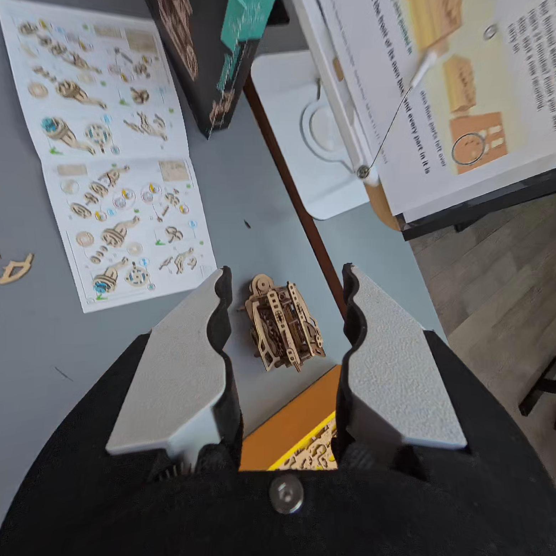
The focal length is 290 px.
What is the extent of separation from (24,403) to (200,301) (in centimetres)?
28.3

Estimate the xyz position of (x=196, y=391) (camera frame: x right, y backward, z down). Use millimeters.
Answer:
(-20, -72, 29)

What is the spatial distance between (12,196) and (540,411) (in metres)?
2.730

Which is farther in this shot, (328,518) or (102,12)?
(102,12)

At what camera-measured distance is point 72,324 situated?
293mm

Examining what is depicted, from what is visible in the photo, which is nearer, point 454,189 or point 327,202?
point 454,189

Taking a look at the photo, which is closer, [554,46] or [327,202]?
[554,46]

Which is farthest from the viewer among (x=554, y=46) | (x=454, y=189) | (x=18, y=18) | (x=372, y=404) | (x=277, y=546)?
(x=18, y=18)

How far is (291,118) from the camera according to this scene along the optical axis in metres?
0.408

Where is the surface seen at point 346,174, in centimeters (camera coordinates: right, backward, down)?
(10.4, -43.6, -15.3)

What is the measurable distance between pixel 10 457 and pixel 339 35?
0.474 metres

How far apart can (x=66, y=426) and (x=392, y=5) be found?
0.325 meters

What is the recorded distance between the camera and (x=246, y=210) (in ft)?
1.229

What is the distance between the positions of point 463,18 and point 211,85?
0.688 ft

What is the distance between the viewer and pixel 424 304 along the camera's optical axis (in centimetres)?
47.7

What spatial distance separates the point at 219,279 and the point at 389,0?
0.266m

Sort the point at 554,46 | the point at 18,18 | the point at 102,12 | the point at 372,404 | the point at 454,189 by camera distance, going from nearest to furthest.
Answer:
the point at 372,404 → the point at 554,46 → the point at 454,189 → the point at 18,18 → the point at 102,12

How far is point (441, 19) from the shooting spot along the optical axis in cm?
21.6

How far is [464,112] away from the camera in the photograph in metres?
0.223

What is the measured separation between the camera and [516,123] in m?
0.205

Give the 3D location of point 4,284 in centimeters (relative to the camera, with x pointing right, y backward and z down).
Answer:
(-25.1, -27.7, 0.7)

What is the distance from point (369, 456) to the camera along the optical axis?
0.061m

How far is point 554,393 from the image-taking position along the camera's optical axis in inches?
68.85
